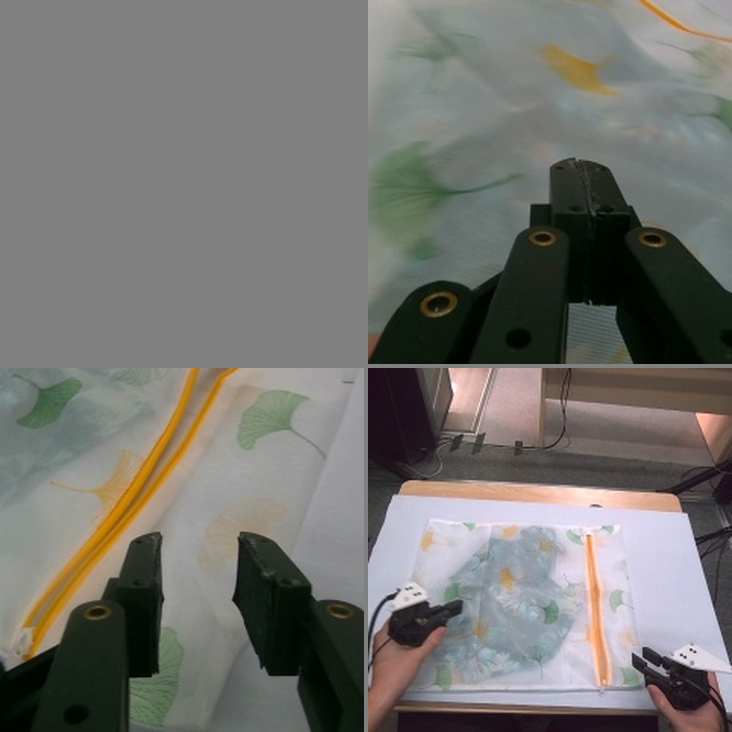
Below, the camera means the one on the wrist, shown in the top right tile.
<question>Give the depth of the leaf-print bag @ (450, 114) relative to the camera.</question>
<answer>roughly 20.6 centimetres</answer>
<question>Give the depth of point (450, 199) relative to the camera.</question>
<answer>roughly 17.2 centimetres</answer>
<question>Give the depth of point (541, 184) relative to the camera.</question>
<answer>roughly 18.9 centimetres</answer>
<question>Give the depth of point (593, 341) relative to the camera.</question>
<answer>roughly 14.1 centimetres</answer>
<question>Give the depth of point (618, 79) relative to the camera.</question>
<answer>roughly 26.2 centimetres</answer>
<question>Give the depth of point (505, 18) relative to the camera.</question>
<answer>roughly 28.9 centimetres</answer>
